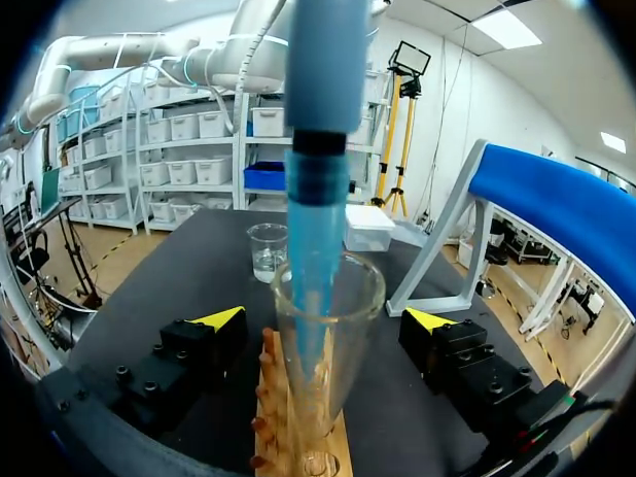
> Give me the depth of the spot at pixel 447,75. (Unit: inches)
~65.2 in
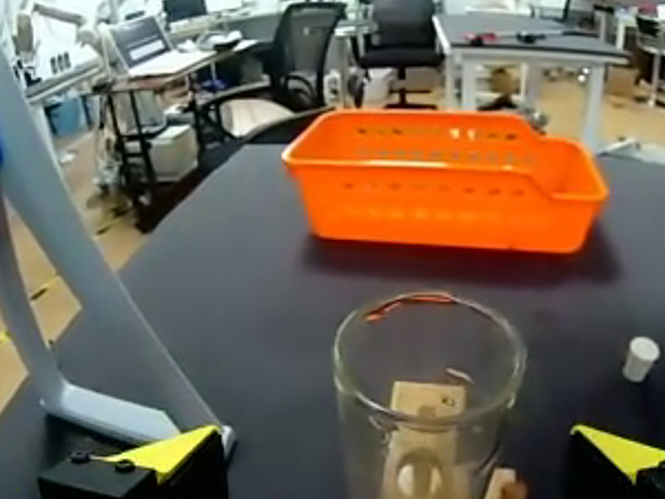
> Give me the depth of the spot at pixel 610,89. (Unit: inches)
~145.7 in
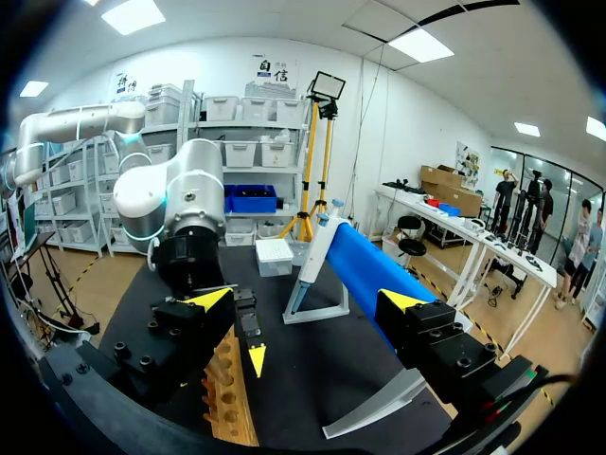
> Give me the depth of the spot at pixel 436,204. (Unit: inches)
~68.6 in
